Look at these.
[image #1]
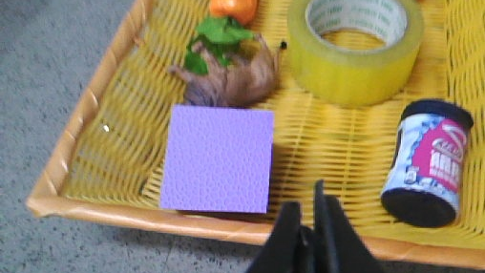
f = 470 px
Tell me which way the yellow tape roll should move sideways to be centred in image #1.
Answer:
left
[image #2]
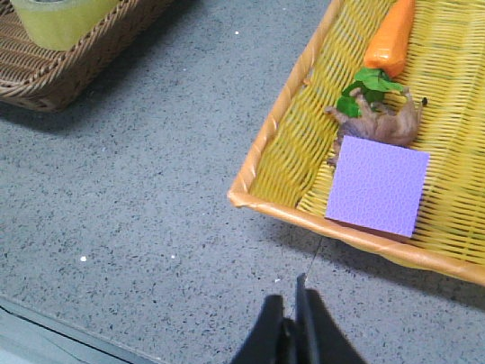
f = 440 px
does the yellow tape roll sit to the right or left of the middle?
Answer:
left
